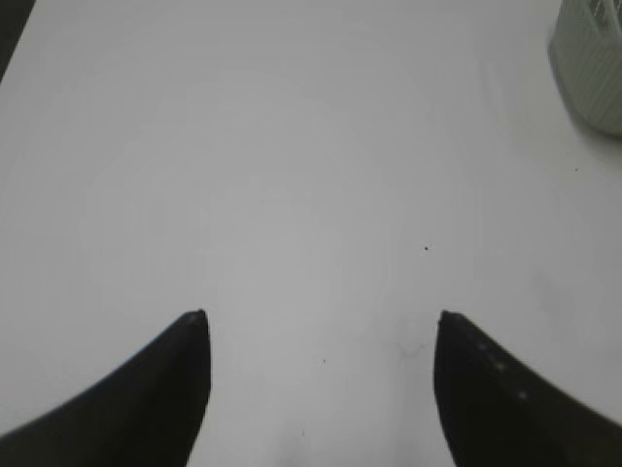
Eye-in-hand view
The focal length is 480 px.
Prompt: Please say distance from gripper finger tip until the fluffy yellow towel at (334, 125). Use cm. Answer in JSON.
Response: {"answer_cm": null}

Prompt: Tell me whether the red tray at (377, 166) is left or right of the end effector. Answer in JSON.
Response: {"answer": null}

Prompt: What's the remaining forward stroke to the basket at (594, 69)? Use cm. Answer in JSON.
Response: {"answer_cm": 28.5}

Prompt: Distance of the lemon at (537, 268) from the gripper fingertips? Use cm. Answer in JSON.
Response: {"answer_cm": null}

